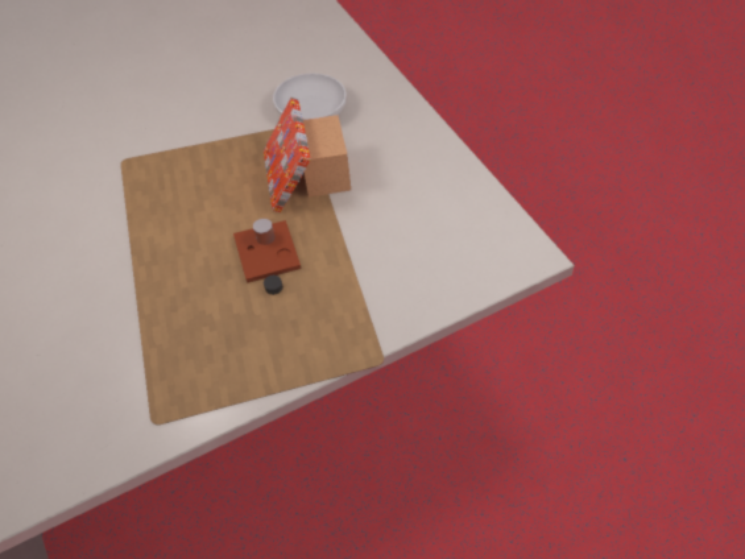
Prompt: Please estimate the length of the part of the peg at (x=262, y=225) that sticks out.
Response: roughly 2.9 centimetres

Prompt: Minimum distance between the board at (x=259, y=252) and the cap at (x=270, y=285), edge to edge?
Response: roughly 0.9 centimetres

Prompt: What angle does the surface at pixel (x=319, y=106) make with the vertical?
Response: roughly 90 deg

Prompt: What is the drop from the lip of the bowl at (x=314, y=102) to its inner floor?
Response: roughly 2.9 centimetres

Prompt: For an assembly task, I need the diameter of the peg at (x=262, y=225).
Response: roughly 2.9 centimetres

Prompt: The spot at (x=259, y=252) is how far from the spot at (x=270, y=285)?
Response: roughly 7.4 centimetres

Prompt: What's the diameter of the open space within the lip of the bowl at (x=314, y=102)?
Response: roughly 12.7 centimetres

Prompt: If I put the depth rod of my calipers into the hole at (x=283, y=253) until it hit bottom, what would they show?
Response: roughly 0.4 centimetres

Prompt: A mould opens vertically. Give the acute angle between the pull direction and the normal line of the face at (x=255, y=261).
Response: roughly 0 deg

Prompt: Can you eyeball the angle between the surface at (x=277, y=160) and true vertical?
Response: roughly 31 deg

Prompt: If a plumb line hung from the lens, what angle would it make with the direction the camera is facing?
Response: roughly 39 deg

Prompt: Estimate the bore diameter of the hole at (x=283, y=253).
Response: roughly 2.3 centimetres

